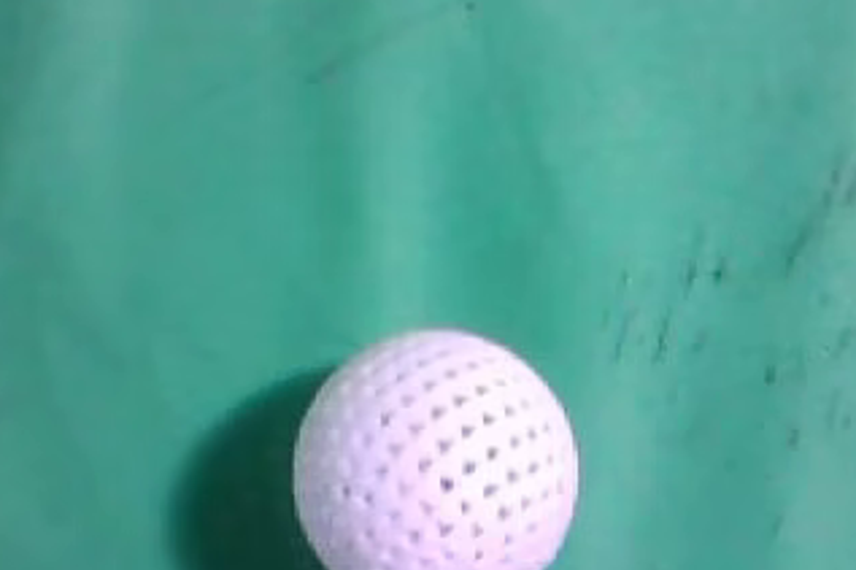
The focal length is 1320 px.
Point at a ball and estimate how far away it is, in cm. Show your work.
Pixel: (438, 476)
Edges: (292, 474), (579, 474)
Size in pixels = 579 - 292 = 287 px
Physical size ~ 4.0 cm
Distance = focal length * physical size / size in pixels = 1320 * 4.0 / 287 = 18.4 cm
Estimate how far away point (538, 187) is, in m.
0.21
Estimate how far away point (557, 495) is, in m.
0.18
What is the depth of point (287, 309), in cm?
21.3
